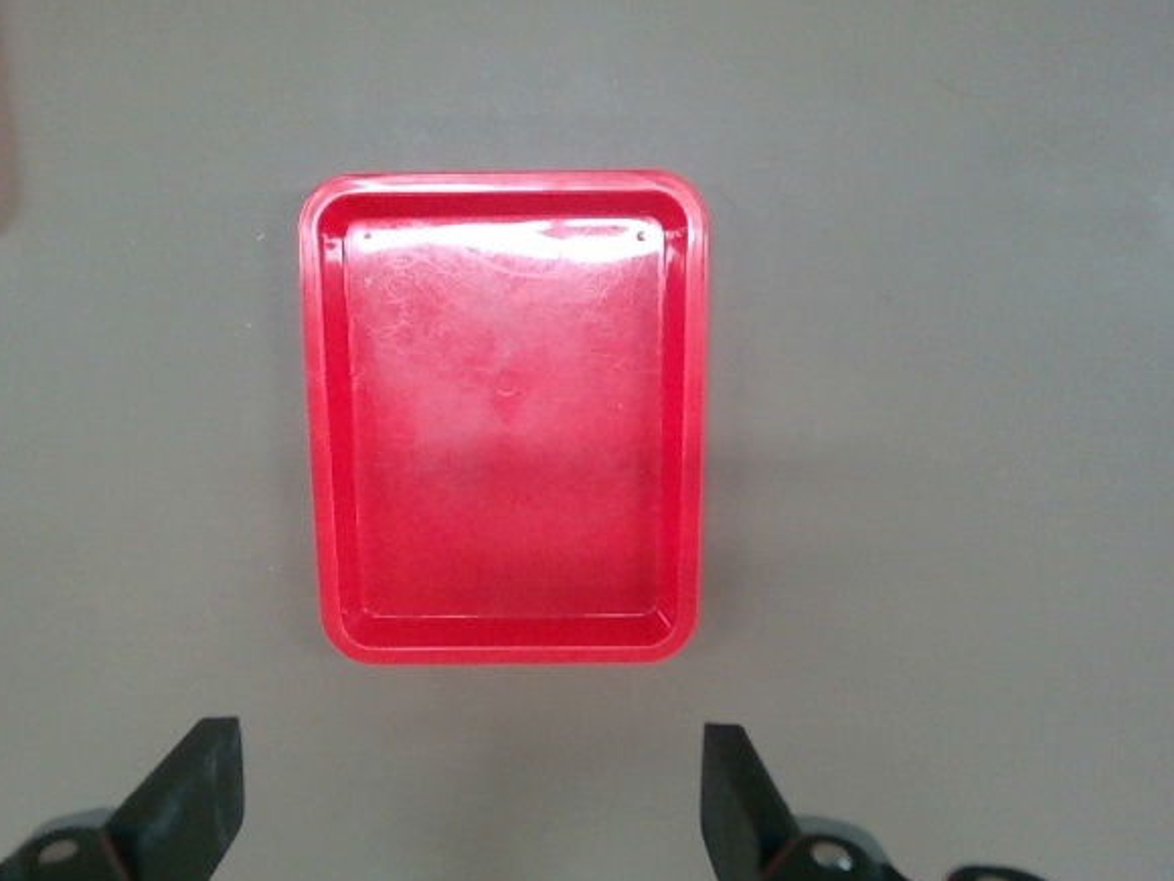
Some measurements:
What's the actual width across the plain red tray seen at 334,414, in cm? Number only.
26
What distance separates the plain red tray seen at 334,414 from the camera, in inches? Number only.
21
